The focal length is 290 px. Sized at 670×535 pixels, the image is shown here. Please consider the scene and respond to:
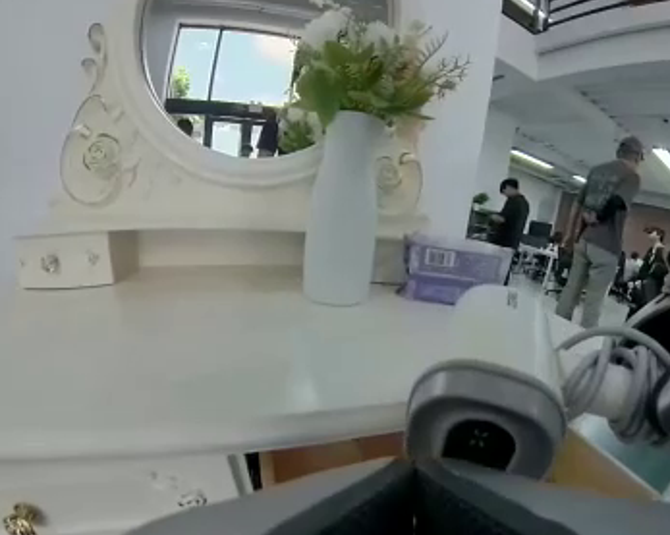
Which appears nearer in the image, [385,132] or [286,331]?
[286,331]

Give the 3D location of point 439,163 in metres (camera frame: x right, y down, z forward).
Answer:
(0.217, -0.233, 0.596)

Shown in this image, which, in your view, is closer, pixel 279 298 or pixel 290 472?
pixel 290 472

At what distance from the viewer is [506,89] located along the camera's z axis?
2.59 metres

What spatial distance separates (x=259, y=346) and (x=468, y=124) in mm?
643

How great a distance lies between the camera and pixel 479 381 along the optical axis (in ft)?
0.29

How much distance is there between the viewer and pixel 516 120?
3.50 m

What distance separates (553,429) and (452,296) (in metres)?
0.34

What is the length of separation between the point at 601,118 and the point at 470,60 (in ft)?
12.27

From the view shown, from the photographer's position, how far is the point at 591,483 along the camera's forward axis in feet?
0.53

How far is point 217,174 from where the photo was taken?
1.594 ft

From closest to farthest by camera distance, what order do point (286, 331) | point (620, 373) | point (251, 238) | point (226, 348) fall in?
point (620, 373), point (226, 348), point (286, 331), point (251, 238)

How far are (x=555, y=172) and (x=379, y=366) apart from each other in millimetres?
5157

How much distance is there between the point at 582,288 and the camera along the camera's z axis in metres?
1.62

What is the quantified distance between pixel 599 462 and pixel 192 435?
0.35m

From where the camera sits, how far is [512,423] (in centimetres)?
8.0

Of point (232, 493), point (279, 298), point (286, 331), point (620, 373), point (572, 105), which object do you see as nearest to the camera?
point (620, 373)

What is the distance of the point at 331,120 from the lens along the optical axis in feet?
1.09

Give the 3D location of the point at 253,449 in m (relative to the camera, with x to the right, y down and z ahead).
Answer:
(-0.058, 0.116, 0.173)

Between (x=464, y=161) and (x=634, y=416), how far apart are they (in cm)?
64.4

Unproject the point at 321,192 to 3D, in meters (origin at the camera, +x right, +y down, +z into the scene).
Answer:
(-0.018, -0.092, 0.364)

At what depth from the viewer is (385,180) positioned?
0.54 m

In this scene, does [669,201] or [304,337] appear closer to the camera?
[304,337]
